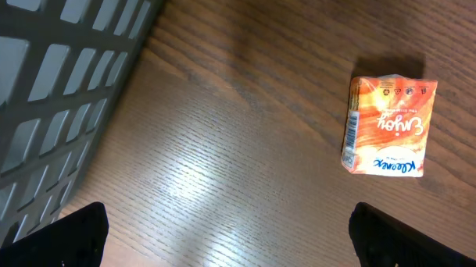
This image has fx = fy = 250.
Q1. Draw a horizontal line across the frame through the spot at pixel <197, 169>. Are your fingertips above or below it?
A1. below

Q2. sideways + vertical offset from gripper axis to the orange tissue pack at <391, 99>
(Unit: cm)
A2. right: 12.2 and up: 0.9

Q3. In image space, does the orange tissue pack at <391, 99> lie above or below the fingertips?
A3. above

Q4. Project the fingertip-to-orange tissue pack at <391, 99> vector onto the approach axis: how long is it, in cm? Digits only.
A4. 10.5

